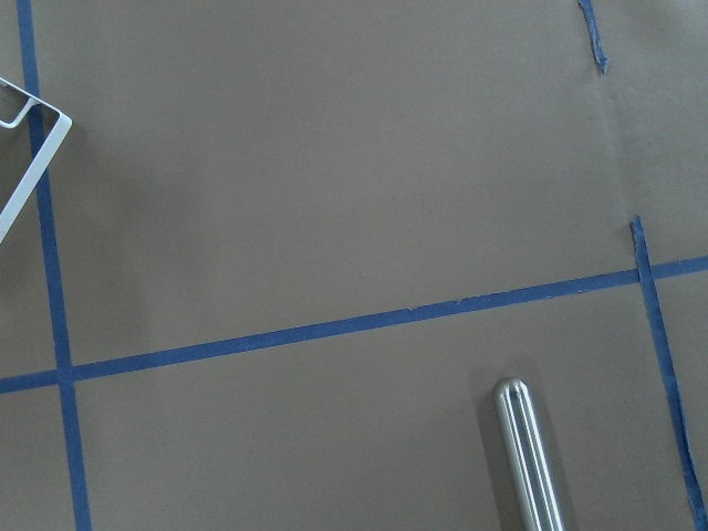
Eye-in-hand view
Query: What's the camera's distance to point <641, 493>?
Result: 34.4 cm.
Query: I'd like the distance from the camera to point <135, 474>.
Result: 33.7 cm.
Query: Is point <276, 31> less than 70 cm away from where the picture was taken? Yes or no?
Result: Yes.
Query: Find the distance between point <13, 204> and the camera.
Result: 34.7 cm.
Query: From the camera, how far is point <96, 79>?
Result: 36.2 cm.
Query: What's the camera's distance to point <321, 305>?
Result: 35.1 cm.
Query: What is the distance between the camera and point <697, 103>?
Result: 37.2 cm.
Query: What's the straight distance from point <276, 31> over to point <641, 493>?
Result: 40.7 cm.
